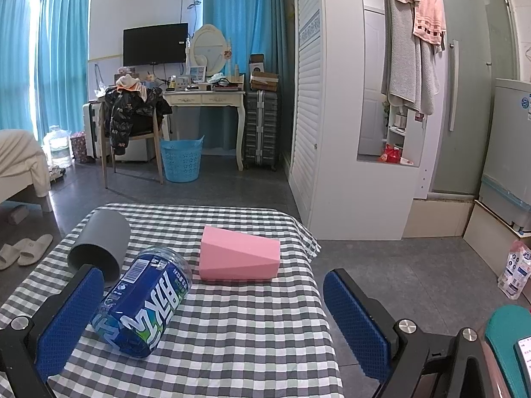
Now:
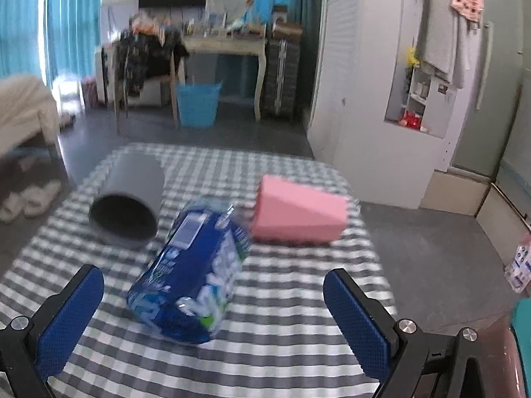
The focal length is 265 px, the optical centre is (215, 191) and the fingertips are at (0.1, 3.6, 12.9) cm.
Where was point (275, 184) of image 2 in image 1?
[215, 232]
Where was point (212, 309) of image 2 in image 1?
[147, 327]
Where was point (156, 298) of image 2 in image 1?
[116, 323]
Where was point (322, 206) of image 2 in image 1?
[257, 249]
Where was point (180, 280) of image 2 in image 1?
[125, 306]
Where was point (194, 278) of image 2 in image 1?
[136, 304]
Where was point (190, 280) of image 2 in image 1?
[133, 306]
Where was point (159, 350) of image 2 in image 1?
[116, 362]
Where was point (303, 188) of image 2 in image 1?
[241, 235]
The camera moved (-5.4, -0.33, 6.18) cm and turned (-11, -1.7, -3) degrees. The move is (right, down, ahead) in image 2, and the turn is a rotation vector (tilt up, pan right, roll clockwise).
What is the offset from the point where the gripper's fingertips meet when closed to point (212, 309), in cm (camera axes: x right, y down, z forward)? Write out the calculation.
Match in image 1: (147, 327)
Lens distortion: too large to triangulate
Depth ≈ 15.8 cm
Right of the camera ≈ -0.2 cm
Down from the camera ≈ 7.6 cm
From the fingertips = (right, down, depth) − fingertips = (-0.2, 7.6, 15.8) − (0.1, 3.6, 12.9) = (-0.3, 4.0, 2.9) cm
If I closed now, would that point be between the fingertips? no
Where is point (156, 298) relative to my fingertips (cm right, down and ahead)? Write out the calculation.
Match in image 1: (116, 323)
Lens distortion: too large to triangulate
Depth ≈ 15.3 cm
Right of the camera ≈ -3.6 cm
Down from the camera ≈ 6.6 cm
From the fingertips = (right, down, depth) − fingertips = (-3.6, 6.6, 15.3) − (0.1, 3.6, 12.9) = (-3.7, 3.0, 2.4) cm
If I closed now, would that point be between the fingertips? no
